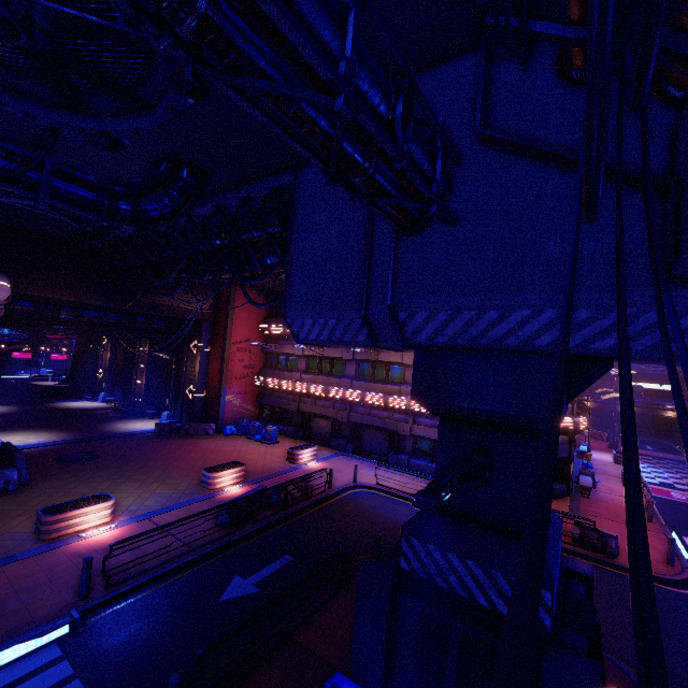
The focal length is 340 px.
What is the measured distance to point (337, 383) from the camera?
87.1 feet

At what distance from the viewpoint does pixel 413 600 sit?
6.54 m

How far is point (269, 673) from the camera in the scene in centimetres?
755

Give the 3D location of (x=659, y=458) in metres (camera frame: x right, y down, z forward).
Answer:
(30.47, 11.06, 33.22)

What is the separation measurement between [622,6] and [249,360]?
96.7ft

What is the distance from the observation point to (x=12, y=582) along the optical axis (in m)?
9.66

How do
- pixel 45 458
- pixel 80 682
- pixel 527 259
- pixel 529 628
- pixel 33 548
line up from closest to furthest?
pixel 529 628, pixel 527 259, pixel 80 682, pixel 33 548, pixel 45 458

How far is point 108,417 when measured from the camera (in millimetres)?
30703

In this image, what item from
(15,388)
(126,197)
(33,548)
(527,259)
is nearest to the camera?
(527,259)

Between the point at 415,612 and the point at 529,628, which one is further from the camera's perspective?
the point at 415,612

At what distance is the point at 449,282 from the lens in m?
6.04

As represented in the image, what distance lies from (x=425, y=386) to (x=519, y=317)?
230 cm

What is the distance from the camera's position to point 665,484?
81.6ft

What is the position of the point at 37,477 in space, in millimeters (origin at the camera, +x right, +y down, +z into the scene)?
(-14930, 6511, 16734)

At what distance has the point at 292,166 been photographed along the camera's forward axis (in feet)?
34.2

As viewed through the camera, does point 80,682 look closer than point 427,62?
No

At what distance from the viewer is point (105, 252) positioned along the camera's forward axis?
70.2 ft

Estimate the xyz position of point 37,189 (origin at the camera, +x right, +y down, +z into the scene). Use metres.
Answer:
(-7.03, -3.53, 7.88)

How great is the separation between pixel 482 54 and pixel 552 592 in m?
8.76

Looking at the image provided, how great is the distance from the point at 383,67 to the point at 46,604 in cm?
1501

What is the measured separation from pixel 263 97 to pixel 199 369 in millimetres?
28305

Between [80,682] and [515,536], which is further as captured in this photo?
[80,682]

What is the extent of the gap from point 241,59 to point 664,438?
63.2 m
